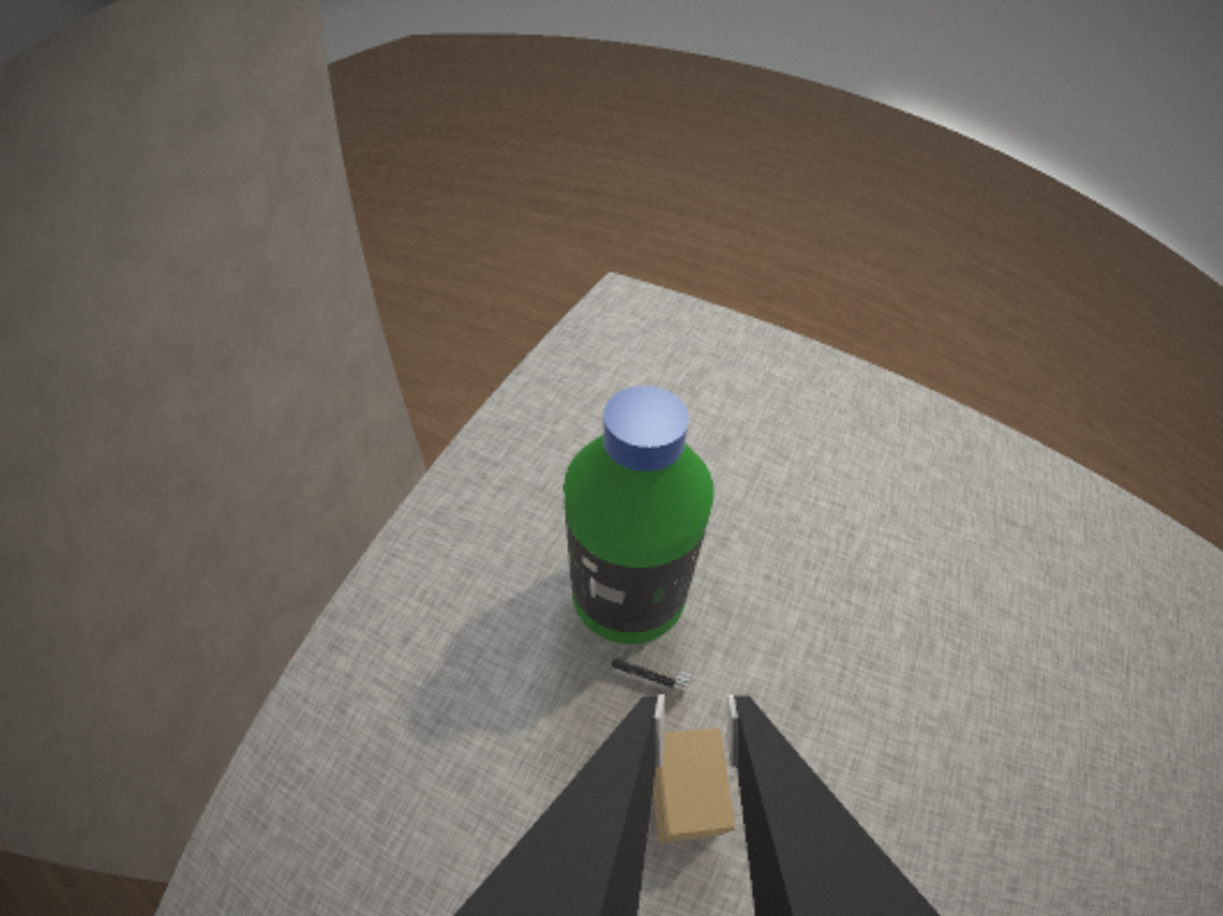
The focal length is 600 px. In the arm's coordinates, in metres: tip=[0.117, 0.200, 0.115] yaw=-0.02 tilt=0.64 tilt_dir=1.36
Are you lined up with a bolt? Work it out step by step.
Bolt: pixel (654, 677)
Spot straight below the gripper: (664, 776)
Error right in the image ~ -0.002 m
Error up in the image ~ 0.055 m
Image right, in the arm's axes = (cos(yaw), sin(yaw)) = (cos(-0.02), sin(-0.02)) = (1.000, -0.020)
Image up, in the arm's axes = (-sin(yaw), cos(yaw)) = (0.020, 1.000)
Move = error right * image right + error up * image up = -0.002 * (1.000, -0.020) + 0.055 * (0.020, 1.000) = (-0.001, 0.055) m
Goal = tip + move = (0.117, 0.200) + (-0.001, 0.055) = (0.116, 0.255) m
Distance to move = sqrt((-0.001)**2 + 0.055**2) = 0.055 m
Lined up (within 0.02 m)? 0.055 >= 0.02, so no
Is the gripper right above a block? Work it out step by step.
Block: pixel (693, 787)
Spot straight below the gripper: (664, 776)
Error right in the image ~ 0.012 m
Error up in the image ~ -0.004 m
Image right, in the arm's axes = (cos(yaw), sin(yaw)) = (cos(-0.02), sin(-0.02)) = (1.000, -0.020)
Image up, in the arm's axes = (-sin(yaw), cos(yaw)) = (0.020, 1.000)
Move = error right * image right + error up * image up = 0.012 * (1.000, -0.020) + (-0.004) * (0.020, 1.000) = (0.012, -0.004) m
Goal = tip + move = (0.117, 0.200) + (0.012, -0.004) = (0.129, 0.196) m
Distance to move = sqrt(0.012**2 + (-0.004)**2) = 0.013 m
Lined up (within 0.02 m)? 0.013 < 0.02, so yes
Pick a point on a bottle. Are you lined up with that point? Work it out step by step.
Bottle: pixel (635, 517)
Spot straight below the gripper: (664, 776)
Error right in the image ~ -0.018 m
Error up in the image ~ 0.083 m
Image right, in the arm's axes = (cos(yaw), sin(yaw)) = (cos(-0.02), sin(-0.02)) = (1.000, -0.020)
Image up, in the arm's axes = (-sin(yaw), cos(yaw)) = (0.020, 1.000)
Move = error right * image right + error up * image up = -0.018 * (1.000, -0.020) + 0.083 * (0.020, 1.000) = (-0.016, 0.083) m
Goal = tip + move = (0.117, 0.200) + (-0.016, 0.083) = (0.101, 0.283) m
Distance to move = sqrt((-0.016)**2 + 0.083**2) = 0.085 m
Lined up (within 0.02 m)? 0.085 >= 0.02, so no
